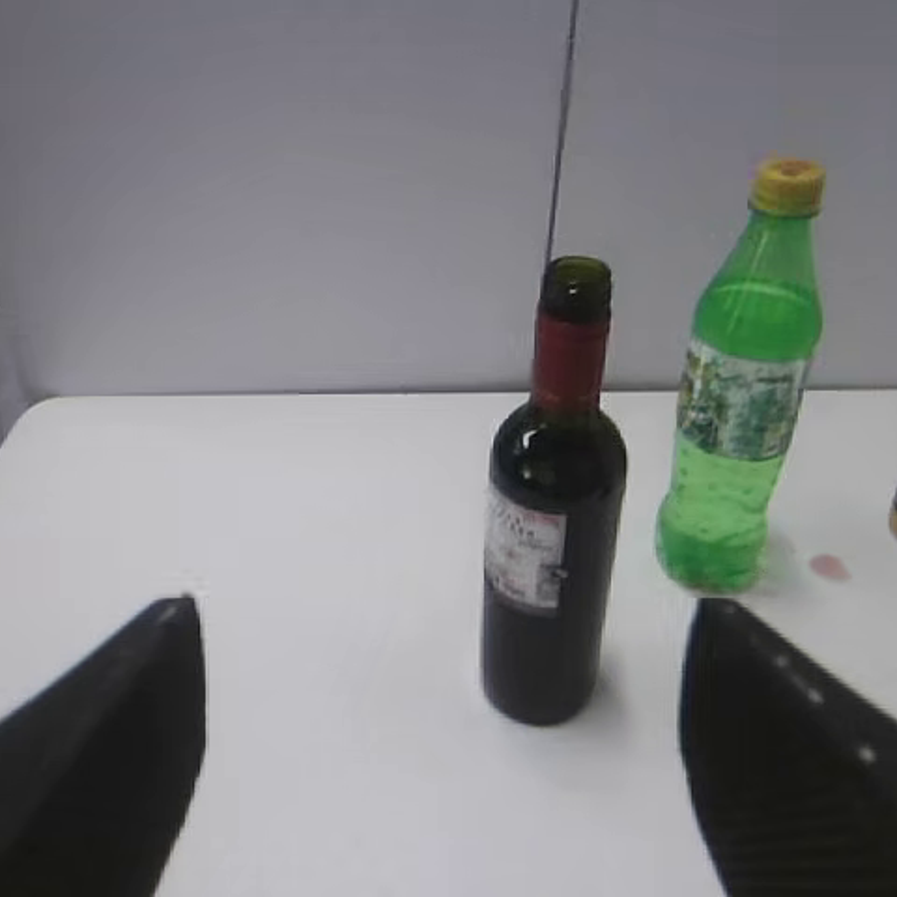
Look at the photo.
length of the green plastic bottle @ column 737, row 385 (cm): 24
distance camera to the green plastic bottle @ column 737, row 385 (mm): 454
